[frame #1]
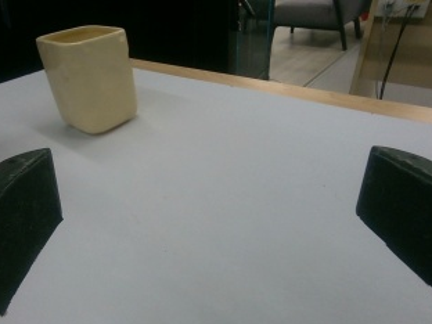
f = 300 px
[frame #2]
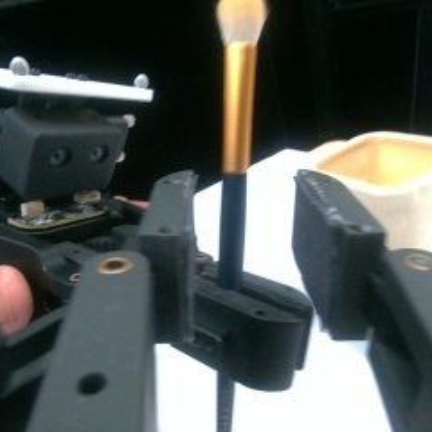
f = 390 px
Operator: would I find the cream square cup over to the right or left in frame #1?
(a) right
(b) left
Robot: (b) left
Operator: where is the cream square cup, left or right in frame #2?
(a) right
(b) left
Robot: (a) right
